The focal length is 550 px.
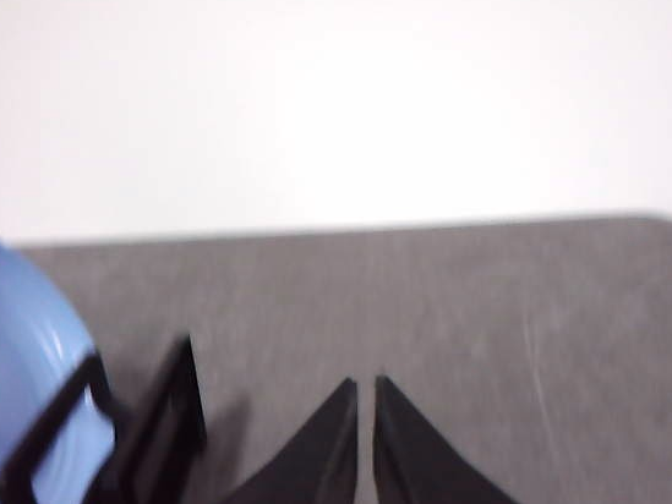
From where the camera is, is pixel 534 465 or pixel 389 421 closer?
pixel 389 421

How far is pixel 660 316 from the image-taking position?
1.582ft

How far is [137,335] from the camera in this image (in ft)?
1.652

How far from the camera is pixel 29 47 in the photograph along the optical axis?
0.659 metres

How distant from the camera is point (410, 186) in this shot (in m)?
0.726

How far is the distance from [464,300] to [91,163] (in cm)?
49.5

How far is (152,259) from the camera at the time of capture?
0.679 metres

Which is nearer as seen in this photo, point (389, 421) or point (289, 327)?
point (389, 421)

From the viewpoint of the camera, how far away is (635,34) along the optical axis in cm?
65.2

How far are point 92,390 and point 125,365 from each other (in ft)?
0.443

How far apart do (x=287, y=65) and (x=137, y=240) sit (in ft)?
0.997

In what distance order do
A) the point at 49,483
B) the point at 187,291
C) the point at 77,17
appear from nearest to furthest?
the point at 49,483 < the point at 187,291 < the point at 77,17

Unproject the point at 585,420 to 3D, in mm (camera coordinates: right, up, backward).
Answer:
(166, -112, -359)

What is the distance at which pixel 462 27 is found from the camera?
65.2cm

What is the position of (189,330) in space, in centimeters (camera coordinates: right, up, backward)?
(-13.2, -7.2, -50.5)

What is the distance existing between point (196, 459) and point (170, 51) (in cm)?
49.0

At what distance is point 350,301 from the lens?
1.785ft

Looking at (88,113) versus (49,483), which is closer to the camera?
(49,483)

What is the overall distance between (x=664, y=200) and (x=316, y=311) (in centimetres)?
52.1

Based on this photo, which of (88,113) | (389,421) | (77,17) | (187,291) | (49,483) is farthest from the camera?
(88,113)

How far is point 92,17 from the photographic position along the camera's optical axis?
25.47 inches

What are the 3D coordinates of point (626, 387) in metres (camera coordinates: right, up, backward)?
(0.209, -0.098, -0.389)

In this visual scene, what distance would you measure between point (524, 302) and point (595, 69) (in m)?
0.339
